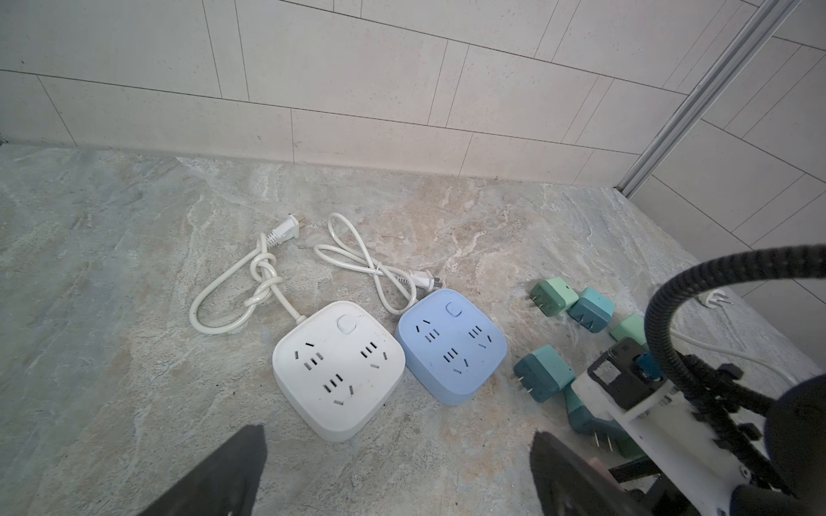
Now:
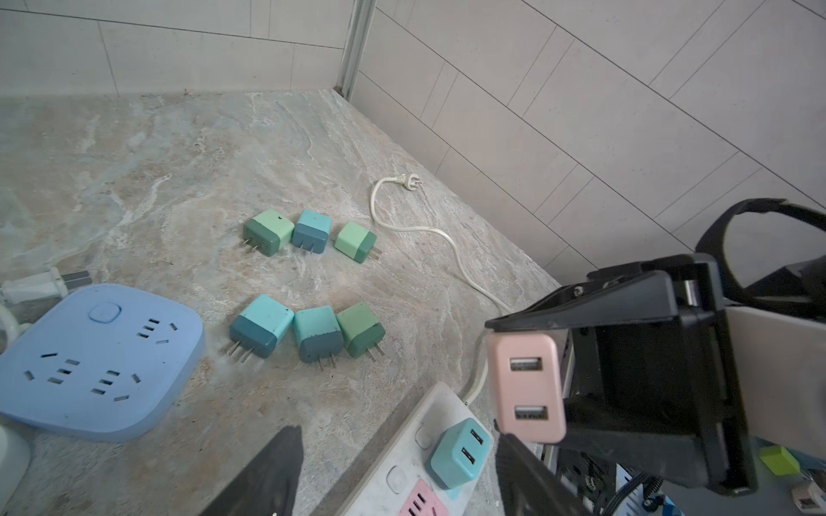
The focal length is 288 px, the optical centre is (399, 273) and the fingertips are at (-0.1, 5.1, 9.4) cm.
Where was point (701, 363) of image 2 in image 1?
out of view
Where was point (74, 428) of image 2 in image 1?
[432, 375]
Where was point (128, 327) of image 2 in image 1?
[464, 325]
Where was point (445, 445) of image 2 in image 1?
out of view
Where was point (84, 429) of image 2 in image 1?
[437, 379]
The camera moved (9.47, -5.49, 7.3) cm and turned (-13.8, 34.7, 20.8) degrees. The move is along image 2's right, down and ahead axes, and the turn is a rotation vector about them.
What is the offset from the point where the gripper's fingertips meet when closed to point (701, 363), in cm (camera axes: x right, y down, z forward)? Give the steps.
Match in image 1: out of view, so can't triangulate
Depth by eye ≈ 12.8 cm
Right of the camera ≈ 13.5 cm
Down from the camera ≈ 3.7 cm
From the fingertips = (right, down, depth) - fingertips = (13.5, 3.7, 12.8) - (-0.1, 5.1, 9.4) = (13.6, -1.4, 3.4) cm
Between the fingers? no
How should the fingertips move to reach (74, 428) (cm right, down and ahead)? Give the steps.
Match in image 1: (432, 375)
Lens distortion: small
Corrected for the turn = (432, 375) rotated by (13.8, -34.7, -20.8) degrees = (276, 321)
Disparity in x = 276 - 74 = 202 px
Pixels from centre = 276 - 399 = -123 px
Depth = (focal length * move right - pixels from centre * move ahead) / disparity = (288 * 9.47 - (-123) * 7.3) / 202 = (2727.36 - (-897.9)) / 202 = 3625.26 / 202 = 17.9 cm
Right of the camera ≈ -20.3 cm
Down from the camera ≈ 8.9 cm
From the fingertips = (right, down, depth) - fingertips = (-20.3, 8.9, 17.9) - (-0.1, 5.1, 9.4) = (-20.2, 3.8, 8.5) cm
Between the fingers? no
